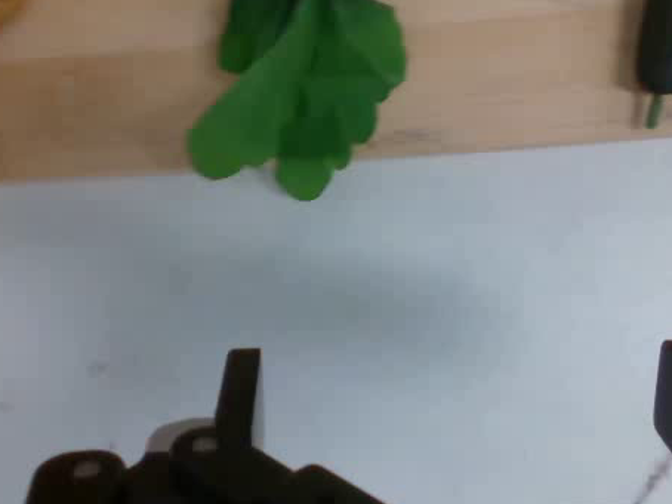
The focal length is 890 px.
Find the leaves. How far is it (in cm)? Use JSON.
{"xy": [302, 71], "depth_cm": 31.7}
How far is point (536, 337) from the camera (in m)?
0.32
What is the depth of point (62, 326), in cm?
34.6
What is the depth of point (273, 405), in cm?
33.5
